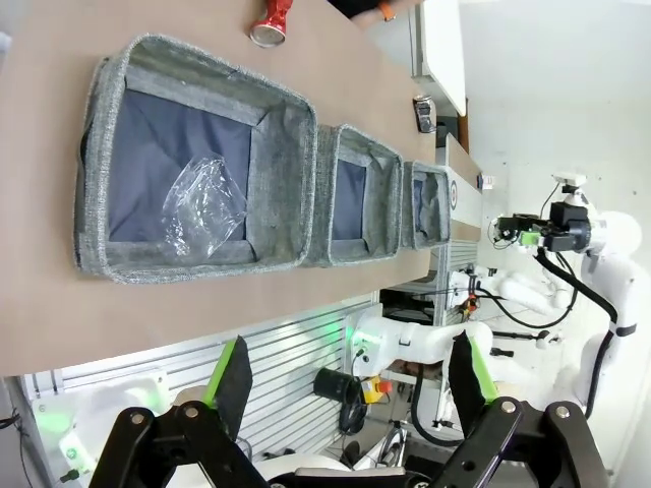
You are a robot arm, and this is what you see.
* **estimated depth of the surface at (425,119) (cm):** 102.2
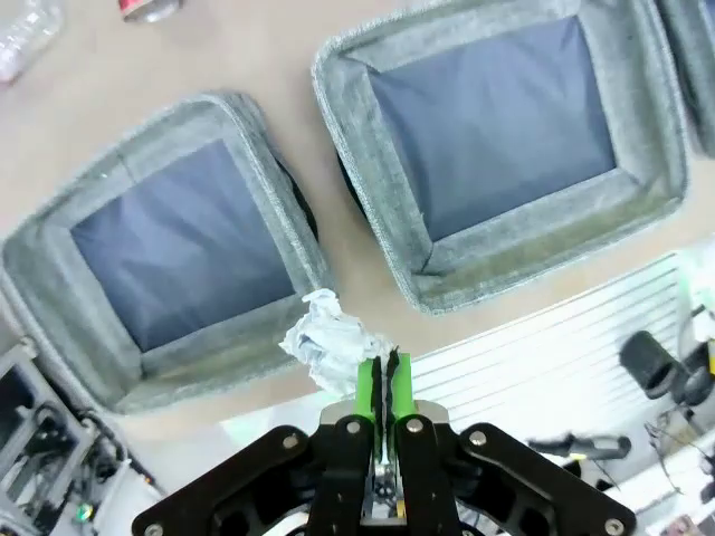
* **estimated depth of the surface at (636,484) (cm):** 62.4
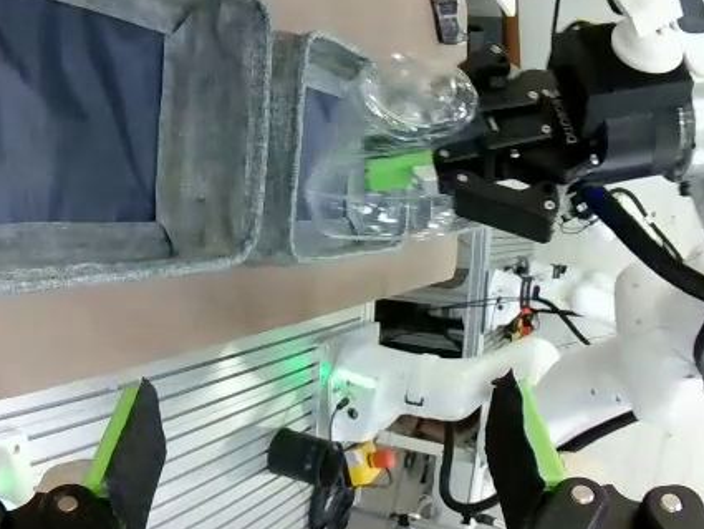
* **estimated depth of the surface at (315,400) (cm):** 106.6
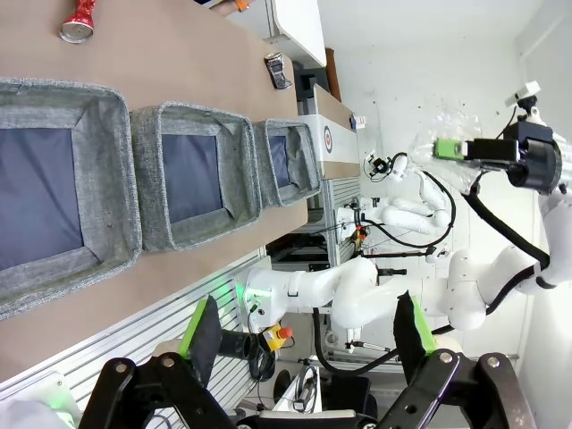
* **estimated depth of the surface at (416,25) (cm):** 263.8
